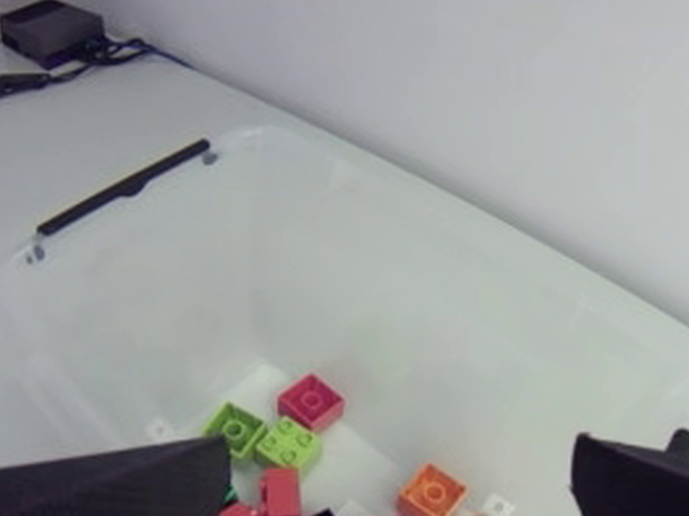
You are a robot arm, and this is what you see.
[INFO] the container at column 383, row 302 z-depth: 325 millimeters.
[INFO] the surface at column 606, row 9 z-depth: 423 millimeters.
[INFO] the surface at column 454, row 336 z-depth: 299 millimeters.
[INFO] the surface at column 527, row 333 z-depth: 267 millimeters.
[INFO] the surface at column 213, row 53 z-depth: 792 millimeters.
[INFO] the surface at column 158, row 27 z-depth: 856 millimeters.
